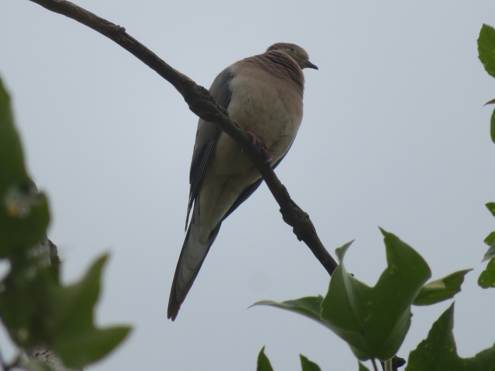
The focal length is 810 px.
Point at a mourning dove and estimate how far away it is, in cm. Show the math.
Location: (225, 161)
Opposite edges: (168, 315), (286, 44)
Span in pixels = √((286 − 168)² + (315 − 44)²) = 296 px
Real span ≈ 26.0 cm
Depth = focal length × real span ÷ span in pixels = 810 × 26.0 ÷ 296 = 71.1 cm
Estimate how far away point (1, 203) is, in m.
0.298
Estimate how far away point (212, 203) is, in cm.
73.2
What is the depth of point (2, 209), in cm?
29.8
